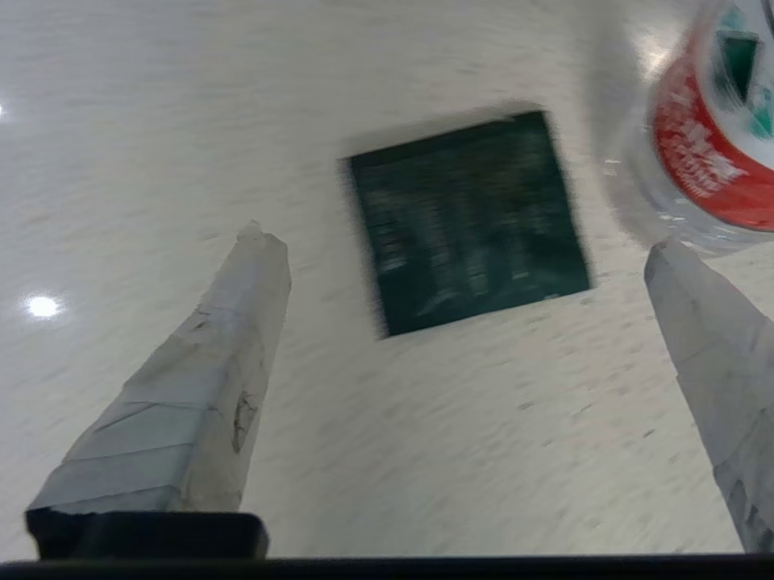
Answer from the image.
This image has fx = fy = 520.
Q1. Do you know how wide the green sachet is? Give it in inches. Roughly is fine. Answer in JSON.
A1. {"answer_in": 3}

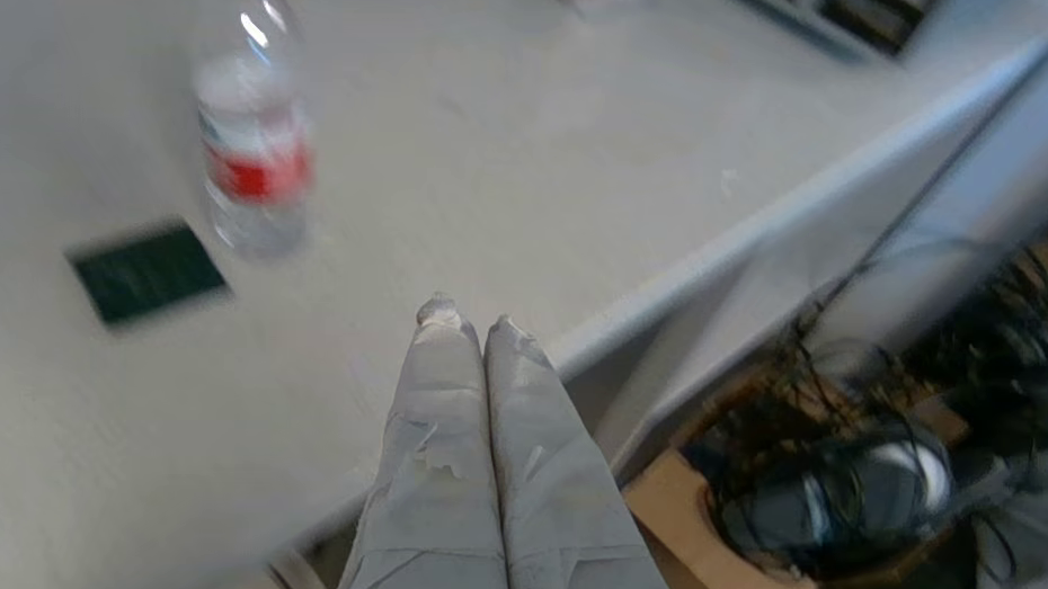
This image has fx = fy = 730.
Q2. Do you know how wide the flat dark green sachet is? Give it in inches. Roughly is fine. Answer in JSON.
A2. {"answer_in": 3}

